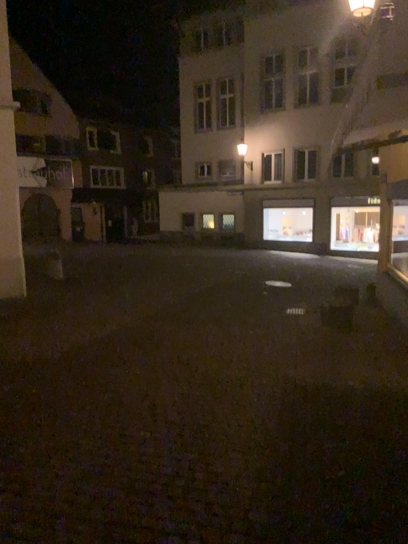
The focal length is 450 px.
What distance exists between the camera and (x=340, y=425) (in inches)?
145

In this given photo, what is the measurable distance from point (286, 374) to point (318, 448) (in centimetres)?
148

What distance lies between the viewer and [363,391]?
14.3 feet

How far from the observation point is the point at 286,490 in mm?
2730

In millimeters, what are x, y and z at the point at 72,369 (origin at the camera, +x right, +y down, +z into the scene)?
(-1339, 1062, 4637)

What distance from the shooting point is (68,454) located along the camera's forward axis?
9.73ft

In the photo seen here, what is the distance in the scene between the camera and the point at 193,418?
12.1 feet

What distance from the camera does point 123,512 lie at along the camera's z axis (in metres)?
2.43

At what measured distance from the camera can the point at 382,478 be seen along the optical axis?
9.36 ft

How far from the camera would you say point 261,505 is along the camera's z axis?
257 cm

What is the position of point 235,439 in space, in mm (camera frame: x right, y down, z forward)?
(243, 1289, 3359)

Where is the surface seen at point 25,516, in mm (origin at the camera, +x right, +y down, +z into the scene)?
(-918, 1294, 2342)

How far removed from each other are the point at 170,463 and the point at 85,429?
2.54 feet

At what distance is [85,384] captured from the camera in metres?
4.26
